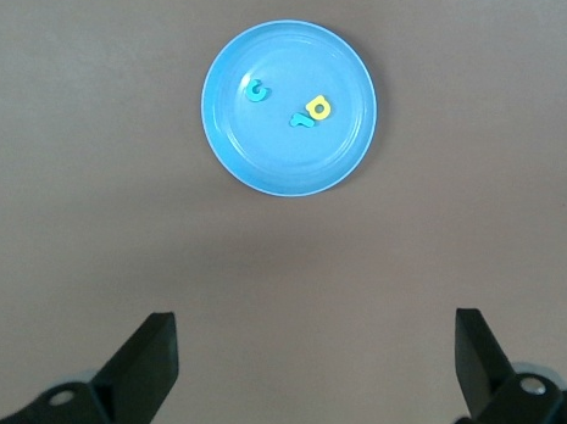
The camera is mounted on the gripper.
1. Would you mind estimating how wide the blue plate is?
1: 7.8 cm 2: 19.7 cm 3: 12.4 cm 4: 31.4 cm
2: 19.7 cm
